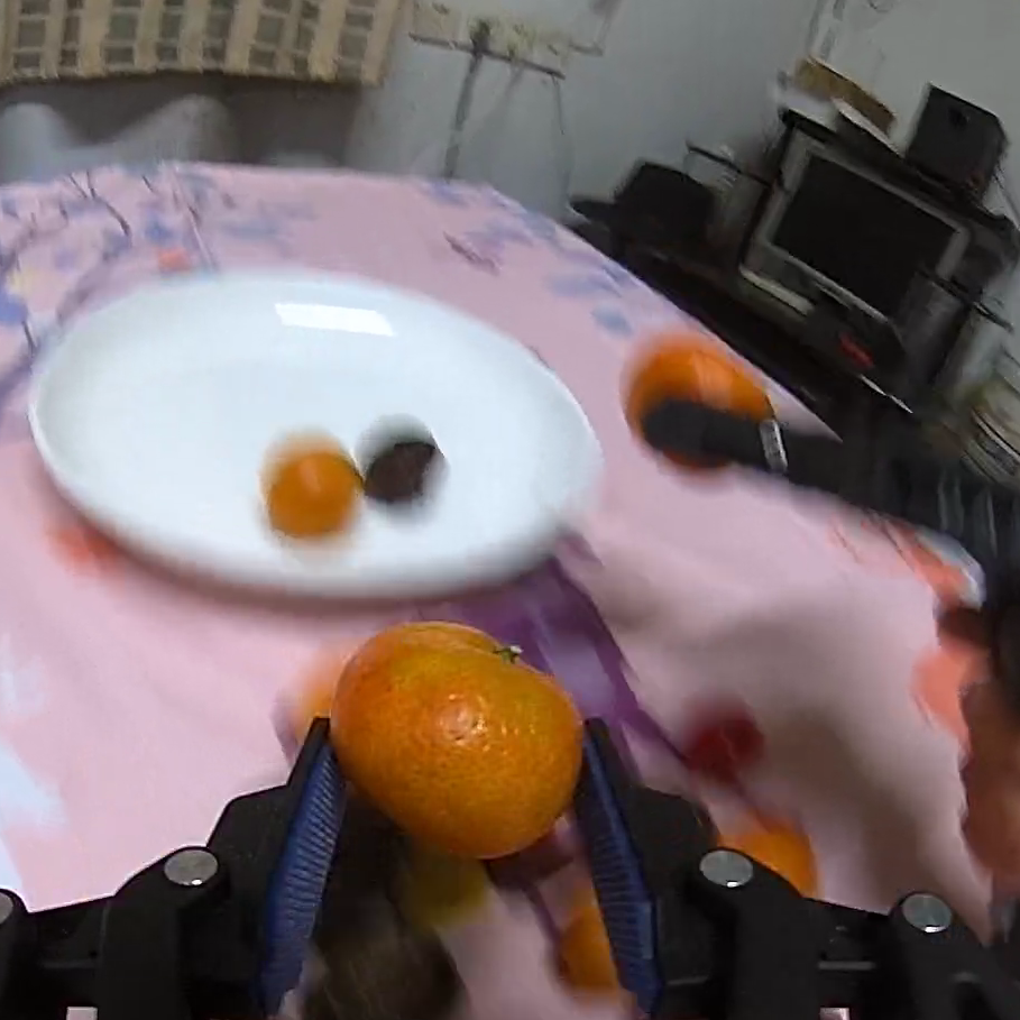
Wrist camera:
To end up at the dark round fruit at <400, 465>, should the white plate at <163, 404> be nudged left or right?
Right

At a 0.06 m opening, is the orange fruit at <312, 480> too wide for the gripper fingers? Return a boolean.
False

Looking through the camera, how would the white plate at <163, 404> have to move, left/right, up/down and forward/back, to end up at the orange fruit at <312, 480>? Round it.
Right by 0.09 m / down by 0.05 m / back by 0.06 m

